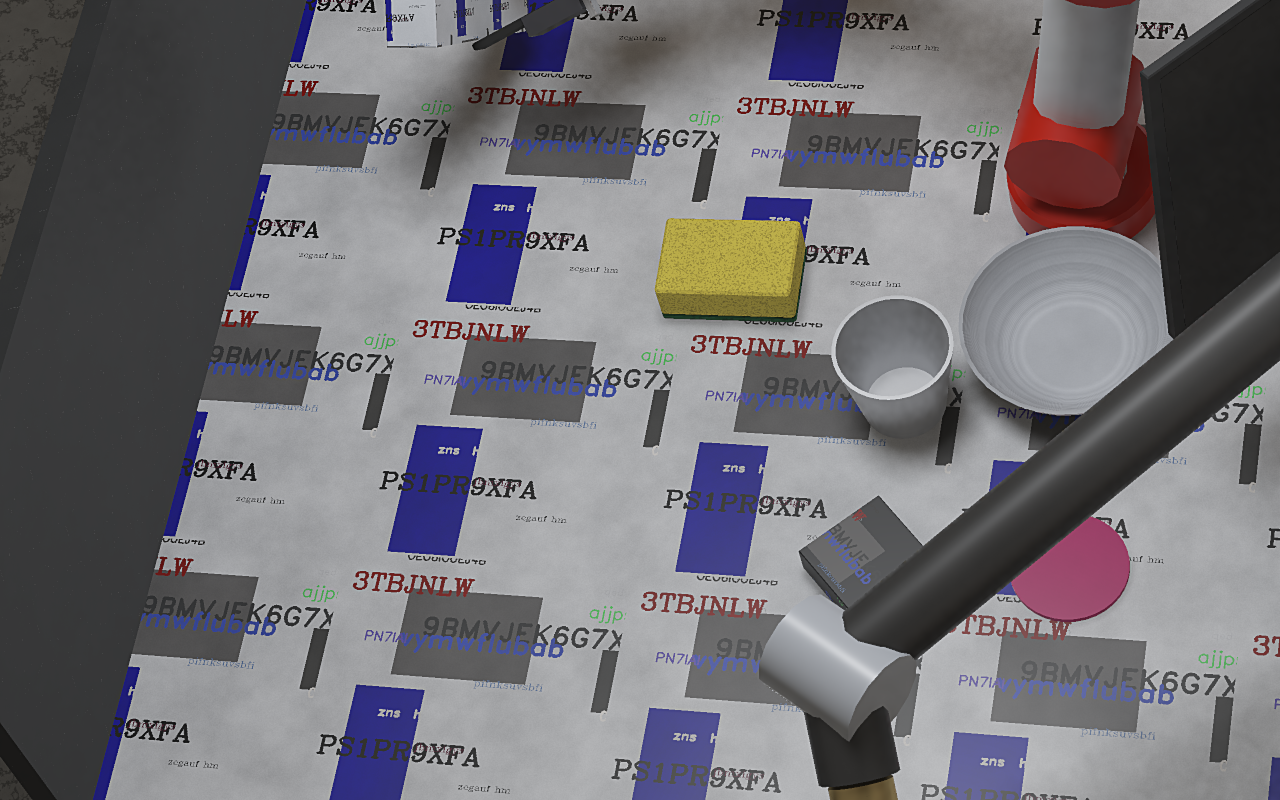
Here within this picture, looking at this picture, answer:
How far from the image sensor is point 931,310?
2.687 meters

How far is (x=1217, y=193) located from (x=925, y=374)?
0.352 meters

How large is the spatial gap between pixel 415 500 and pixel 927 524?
38.8 centimetres

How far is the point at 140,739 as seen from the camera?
2.709 m

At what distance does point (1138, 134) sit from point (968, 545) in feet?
1.855

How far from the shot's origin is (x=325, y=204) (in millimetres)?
2931

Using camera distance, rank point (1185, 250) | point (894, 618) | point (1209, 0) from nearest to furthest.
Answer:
point (894, 618) < point (1185, 250) < point (1209, 0)

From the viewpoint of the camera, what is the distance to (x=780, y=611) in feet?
8.757

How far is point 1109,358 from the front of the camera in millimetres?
2725

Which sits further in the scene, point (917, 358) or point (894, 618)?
point (917, 358)

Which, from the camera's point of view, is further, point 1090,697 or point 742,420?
point 742,420

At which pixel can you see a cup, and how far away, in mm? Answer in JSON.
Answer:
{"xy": [896, 363], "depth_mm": 2749}

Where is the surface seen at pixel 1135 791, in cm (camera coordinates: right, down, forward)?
(34.1, 27.0, 254.7)

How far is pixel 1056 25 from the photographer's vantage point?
2.586m

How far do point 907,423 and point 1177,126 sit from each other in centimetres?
40.8

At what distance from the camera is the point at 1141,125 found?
2.831 metres

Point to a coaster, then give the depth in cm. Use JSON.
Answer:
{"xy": [1077, 575], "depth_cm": 263.7}

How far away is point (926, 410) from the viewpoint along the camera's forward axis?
2688 millimetres

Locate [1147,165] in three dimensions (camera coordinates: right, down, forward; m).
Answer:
(0.380, -0.176, 2.769)
